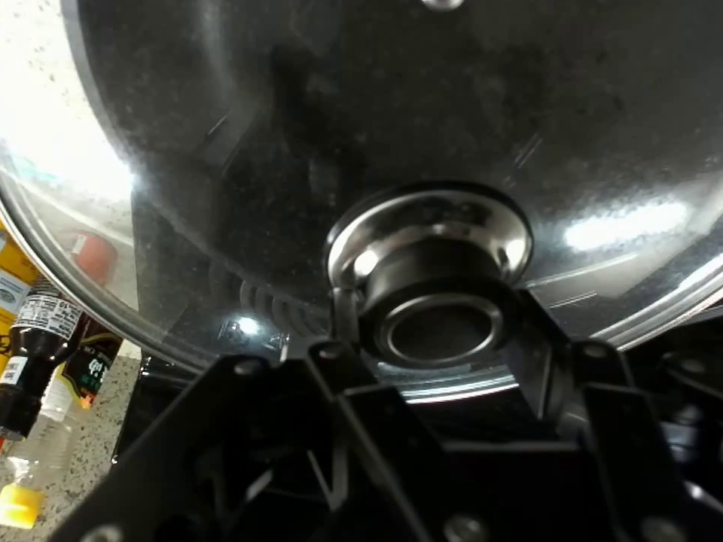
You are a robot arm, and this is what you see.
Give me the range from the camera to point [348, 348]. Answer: Roughly 13cm.
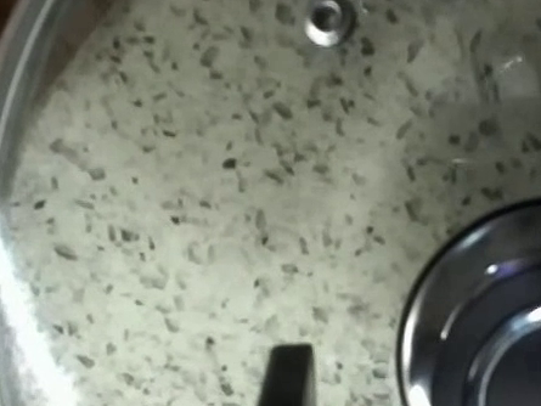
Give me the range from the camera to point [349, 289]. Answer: Roughly 20cm.
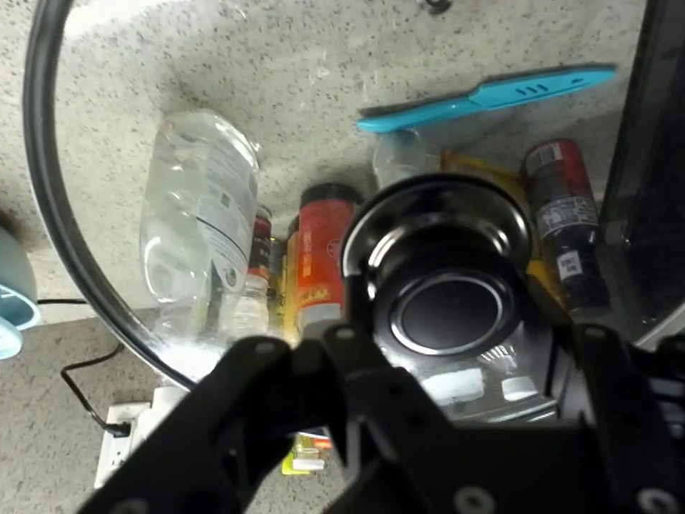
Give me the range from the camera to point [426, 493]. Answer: Roughly 7cm.
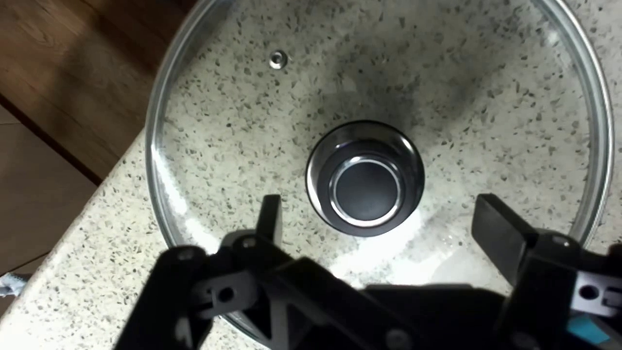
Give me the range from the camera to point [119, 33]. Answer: Roughly 106cm.
